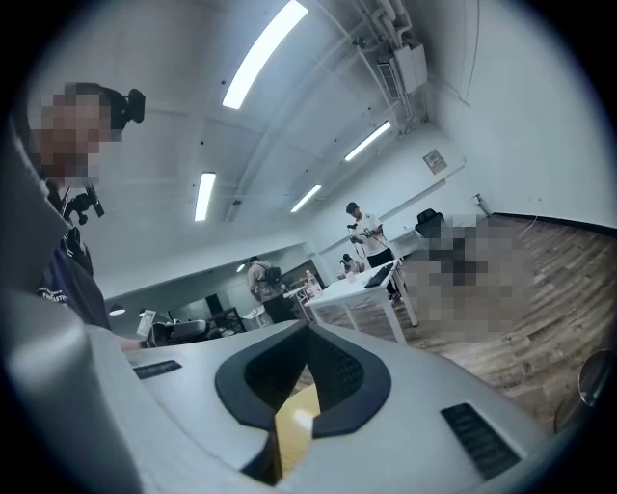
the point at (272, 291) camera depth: 2509 millimetres
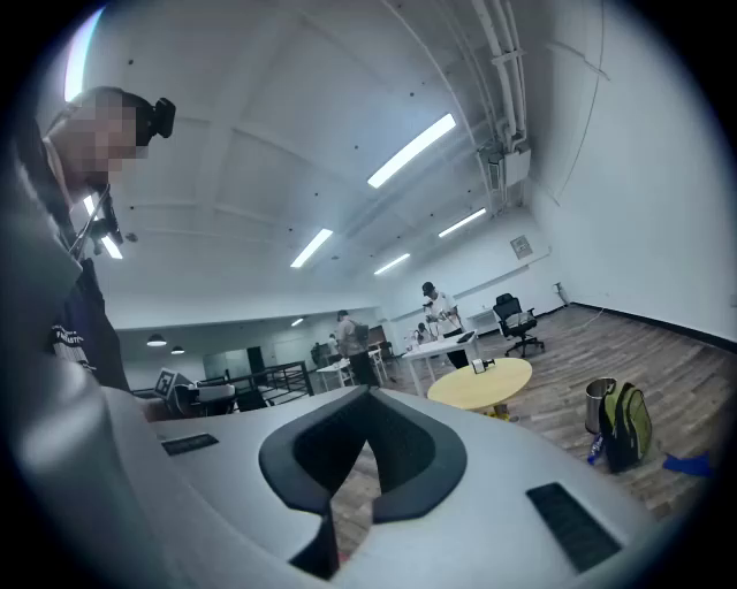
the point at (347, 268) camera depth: 6226 millimetres
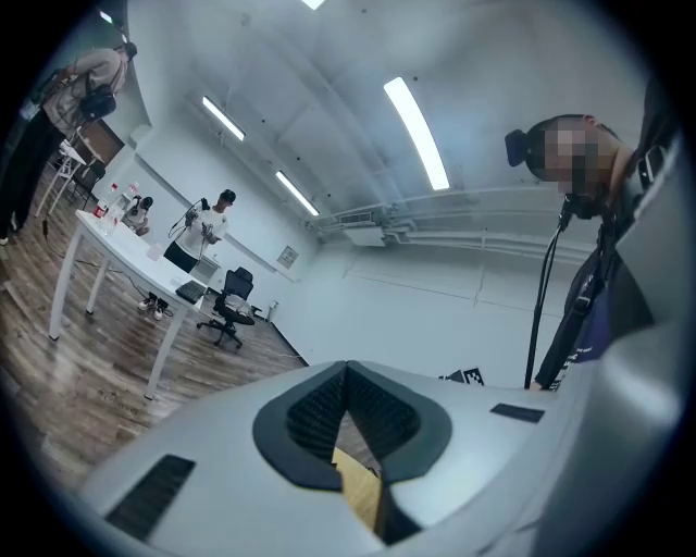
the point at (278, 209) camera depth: 4628 millimetres
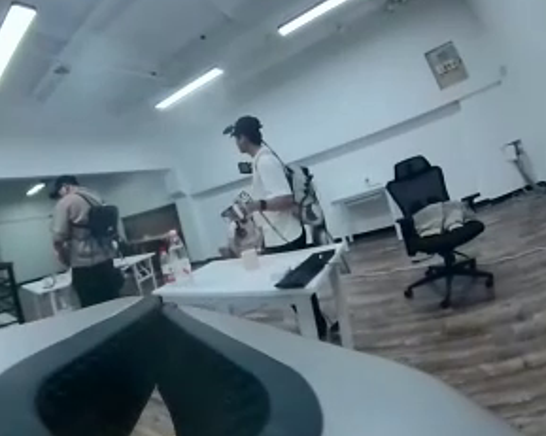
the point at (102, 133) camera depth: 4485 millimetres
